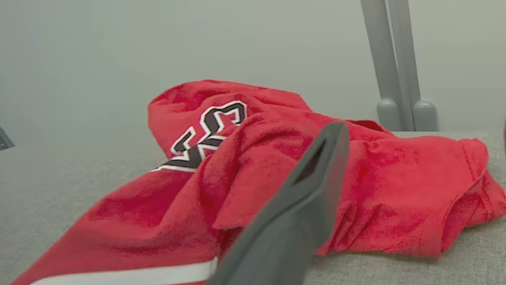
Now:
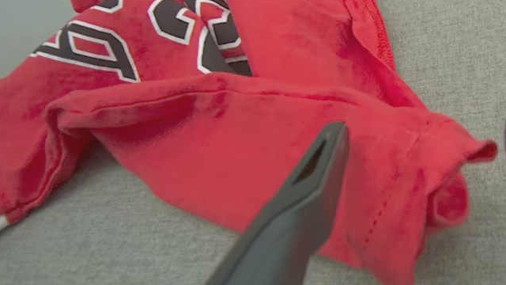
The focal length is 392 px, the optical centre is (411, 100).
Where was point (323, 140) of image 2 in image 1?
on the gripper
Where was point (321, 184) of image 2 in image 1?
on the gripper
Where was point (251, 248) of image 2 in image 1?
on the gripper
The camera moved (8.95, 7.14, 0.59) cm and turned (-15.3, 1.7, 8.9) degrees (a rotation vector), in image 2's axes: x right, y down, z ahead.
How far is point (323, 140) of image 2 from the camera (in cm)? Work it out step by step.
Match in image 1: it moves with the camera, so can't triangulate
Depth by eye ≈ 9.7 cm
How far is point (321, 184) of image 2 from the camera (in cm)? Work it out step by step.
Match in image 1: it moves with the camera, so can't triangulate
Depth by eye ≈ 8.4 cm
